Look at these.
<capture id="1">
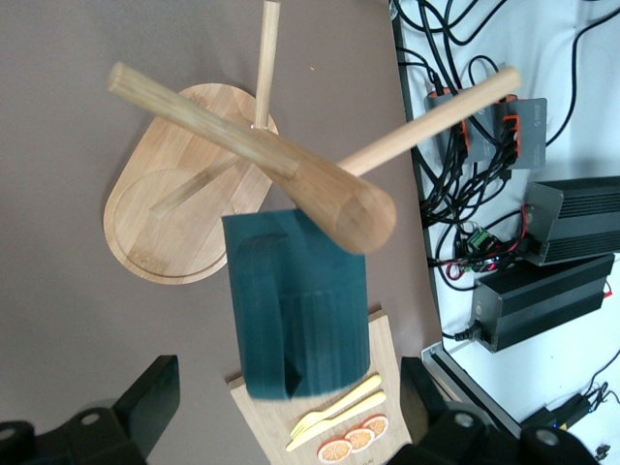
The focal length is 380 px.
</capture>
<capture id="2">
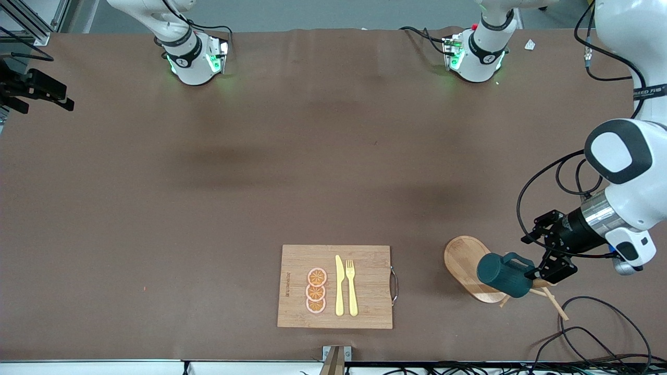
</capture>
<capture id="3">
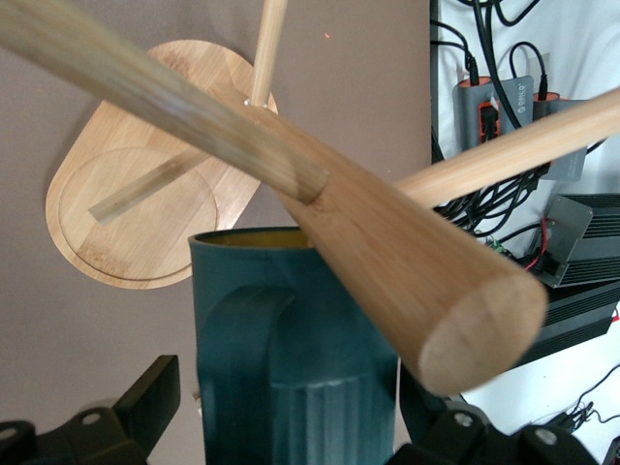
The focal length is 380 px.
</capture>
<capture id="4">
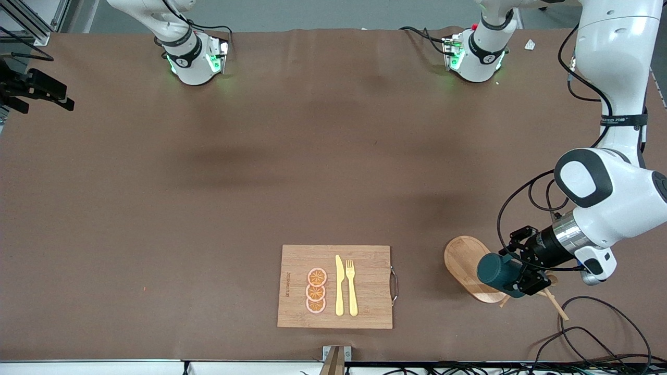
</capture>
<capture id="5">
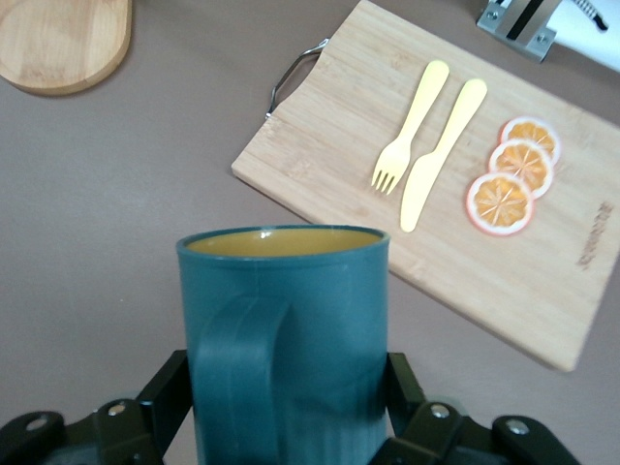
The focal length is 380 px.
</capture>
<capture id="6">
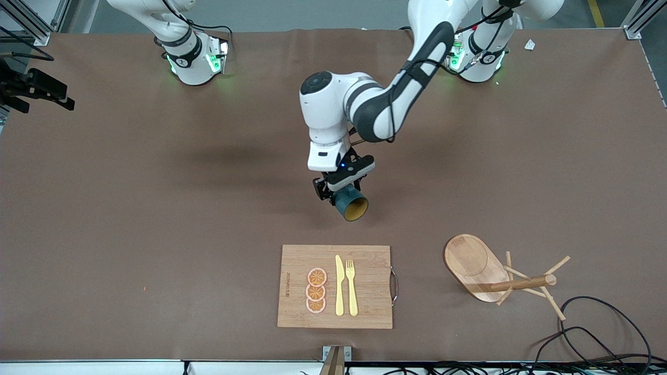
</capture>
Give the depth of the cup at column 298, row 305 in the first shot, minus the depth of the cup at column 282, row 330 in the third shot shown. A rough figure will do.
68 mm.

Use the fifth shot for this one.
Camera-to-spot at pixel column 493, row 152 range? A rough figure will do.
339 mm.

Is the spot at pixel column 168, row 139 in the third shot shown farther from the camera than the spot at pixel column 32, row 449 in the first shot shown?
Yes.

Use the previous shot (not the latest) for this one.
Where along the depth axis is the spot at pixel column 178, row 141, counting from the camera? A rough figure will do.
356 mm.

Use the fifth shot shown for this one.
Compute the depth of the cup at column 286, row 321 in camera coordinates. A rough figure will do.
102 mm.

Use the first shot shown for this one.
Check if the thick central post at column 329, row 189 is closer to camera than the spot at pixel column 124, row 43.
Yes.

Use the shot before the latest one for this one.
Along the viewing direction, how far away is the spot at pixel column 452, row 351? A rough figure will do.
310 mm.

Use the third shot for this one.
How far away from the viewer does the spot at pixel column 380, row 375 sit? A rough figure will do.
115 mm.

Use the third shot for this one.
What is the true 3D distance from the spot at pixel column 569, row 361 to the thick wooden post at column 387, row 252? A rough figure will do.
909 mm.

